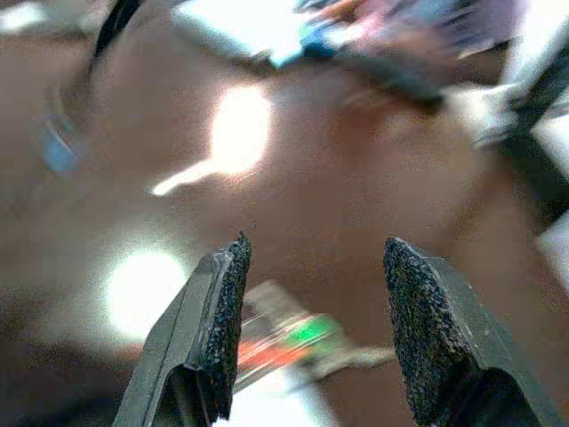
Input: What distance is the point at 31,15 from the camera at (cm)? A rough figure will do. Write numbers in words.
Output: thirty-eight centimetres
Input: What's the camera depth reading for the blurred keys @ 299,336 (cm)? A rough figure will do. Write numbers in words.
Output: seventeen centimetres
Input: How far off is the point at 397,299 from whoever took this picture (cm)? A rough figure will do. Write numbers in words.
Output: ten centimetres
Input: How far is the point at 106,182 from where the picture was taken (cm)? A rough figure will do. Write numbers in words.
Output: twenty-two centimetres
